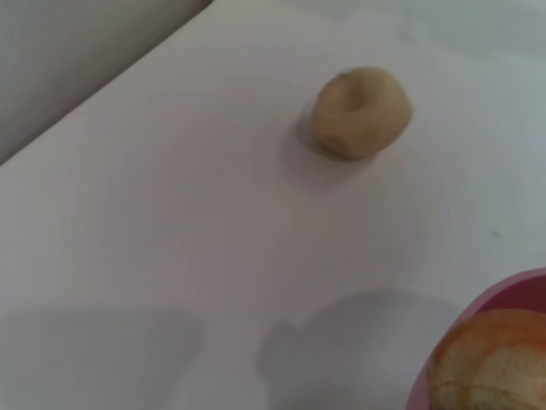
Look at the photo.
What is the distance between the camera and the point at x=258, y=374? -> 26 centimetres
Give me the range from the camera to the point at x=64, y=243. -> 29 centimetres
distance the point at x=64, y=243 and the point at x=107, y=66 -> 15 centimetres
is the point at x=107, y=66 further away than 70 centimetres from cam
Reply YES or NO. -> NO
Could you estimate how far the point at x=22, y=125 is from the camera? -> 35 centimetres
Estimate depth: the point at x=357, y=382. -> 27 centimetres
